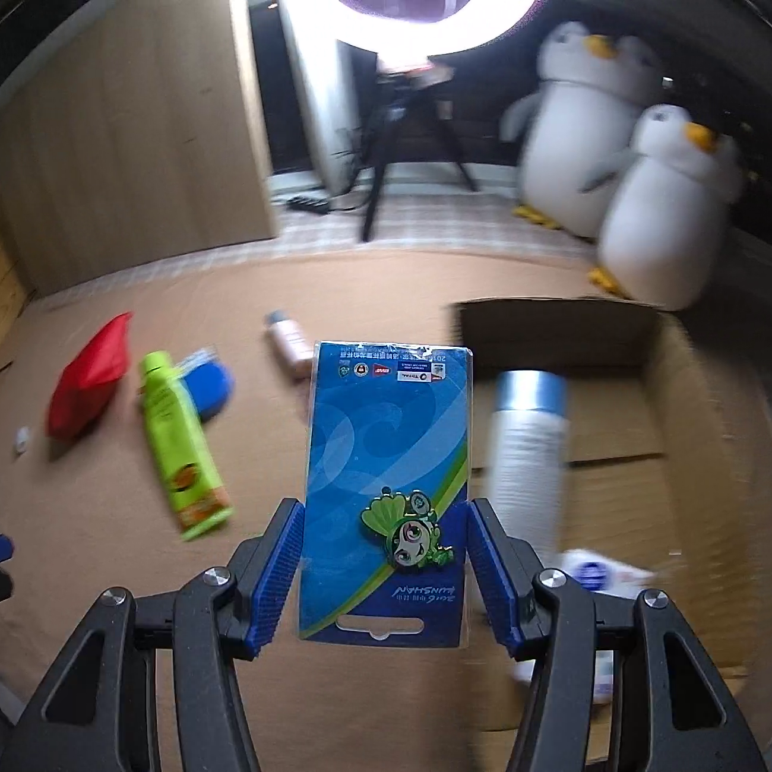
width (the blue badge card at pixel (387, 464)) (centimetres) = 5.3
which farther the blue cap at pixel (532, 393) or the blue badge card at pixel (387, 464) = blue cap
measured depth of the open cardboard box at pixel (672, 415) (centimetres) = 19.7
